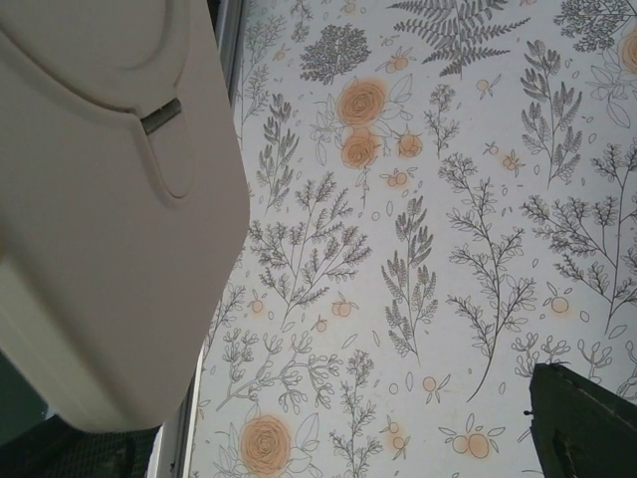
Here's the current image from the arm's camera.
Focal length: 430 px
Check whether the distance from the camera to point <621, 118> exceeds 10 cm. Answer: yes
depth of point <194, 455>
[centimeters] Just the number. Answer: 31.1
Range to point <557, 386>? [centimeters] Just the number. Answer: 8.0
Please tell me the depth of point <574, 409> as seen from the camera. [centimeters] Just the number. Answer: 7.3
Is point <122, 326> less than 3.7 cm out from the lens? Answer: no
